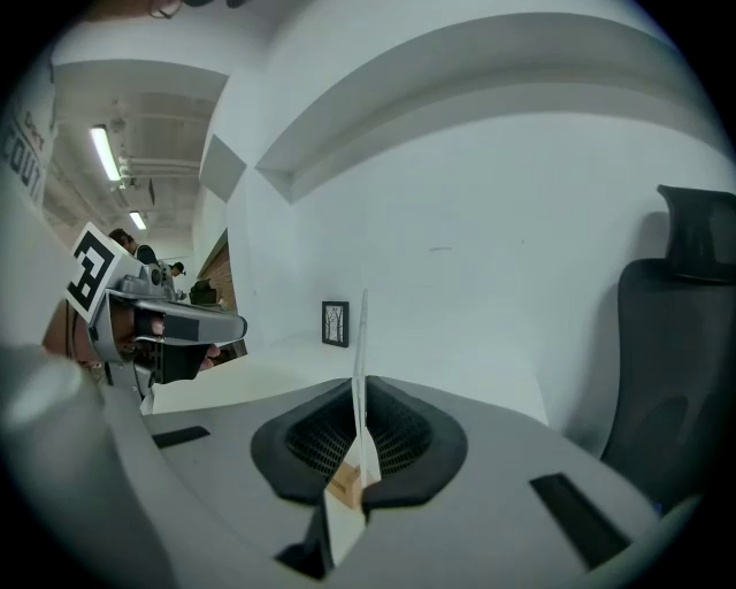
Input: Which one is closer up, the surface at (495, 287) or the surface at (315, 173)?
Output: Going with the surface at (495, 287).
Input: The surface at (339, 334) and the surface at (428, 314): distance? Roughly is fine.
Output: approx 30 cm
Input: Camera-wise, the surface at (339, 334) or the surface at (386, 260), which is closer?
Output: It's the surface at (386, 260).
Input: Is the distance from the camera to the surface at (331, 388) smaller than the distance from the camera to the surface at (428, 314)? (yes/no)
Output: yes
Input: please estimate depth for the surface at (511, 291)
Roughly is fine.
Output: Around 30 cm.
